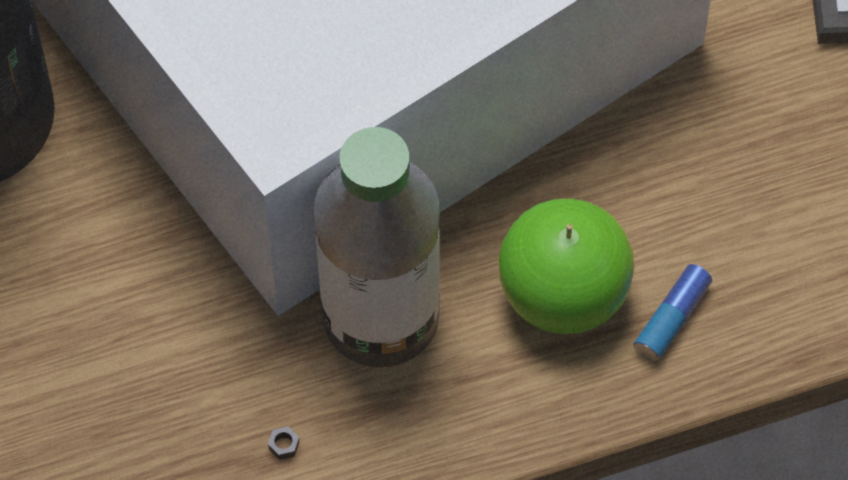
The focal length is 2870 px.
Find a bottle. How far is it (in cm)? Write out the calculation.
Location: (378, 251)
Endpoints: (317, 247), (439, 247)
Size in the image = 439 - 317 = 122 px
Actual size ≈ 5.5 cm
Depth = focal length × actual size / size in the image = 2870 × 5.5 / 122 = 129.4 cm
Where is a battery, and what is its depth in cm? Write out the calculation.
Location: (673, 312)
Endpoints: (642, 356), (702, 269)
Size in the image = √((702 - 642)² + (356 - 269)²) = 106 px
Actual size ≈ 5.2 cm
Depth = focal length × actual size / size in the image = 2870 × 5.2 / 106 = 140.8 cm
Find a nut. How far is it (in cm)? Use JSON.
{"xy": [283, 434], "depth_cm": 134.0}
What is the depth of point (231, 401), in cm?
135.3
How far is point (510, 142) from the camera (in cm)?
138.8
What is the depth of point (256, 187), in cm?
127.2
